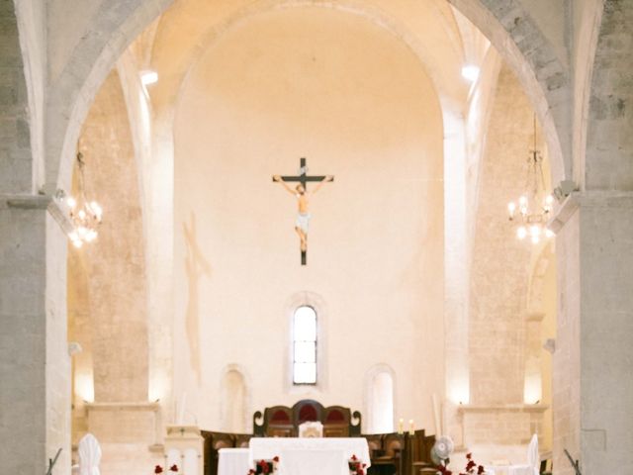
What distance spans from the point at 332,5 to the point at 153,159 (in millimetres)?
3924

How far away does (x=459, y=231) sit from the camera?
2041 cm

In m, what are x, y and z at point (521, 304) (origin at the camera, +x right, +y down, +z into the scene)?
(3.19, 1.04, 19.86)

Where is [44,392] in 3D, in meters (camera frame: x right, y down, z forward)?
(-2.52, 1.43, 11.81)

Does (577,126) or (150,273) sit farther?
(150,273)

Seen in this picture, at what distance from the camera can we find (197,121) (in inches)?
861

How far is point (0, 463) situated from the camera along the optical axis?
38.1ft

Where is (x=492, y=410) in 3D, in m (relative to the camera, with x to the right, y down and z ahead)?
(2.73, 2.68, 19.88)

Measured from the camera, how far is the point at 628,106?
1188 centimetres

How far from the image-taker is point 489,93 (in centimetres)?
1831

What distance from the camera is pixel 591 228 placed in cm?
1189

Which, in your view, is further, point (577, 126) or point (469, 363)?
point (469, 363)

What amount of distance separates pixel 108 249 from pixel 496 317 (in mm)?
6107

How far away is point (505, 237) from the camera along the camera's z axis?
19656 millimetres

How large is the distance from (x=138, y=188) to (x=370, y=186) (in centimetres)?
523

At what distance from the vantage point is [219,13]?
20594 mm

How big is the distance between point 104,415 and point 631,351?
33.6 feet

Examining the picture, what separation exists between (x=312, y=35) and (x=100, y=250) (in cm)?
557

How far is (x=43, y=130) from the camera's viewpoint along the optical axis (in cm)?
1245

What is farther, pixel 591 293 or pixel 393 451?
pixel 393 451

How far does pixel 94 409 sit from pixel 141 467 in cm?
118
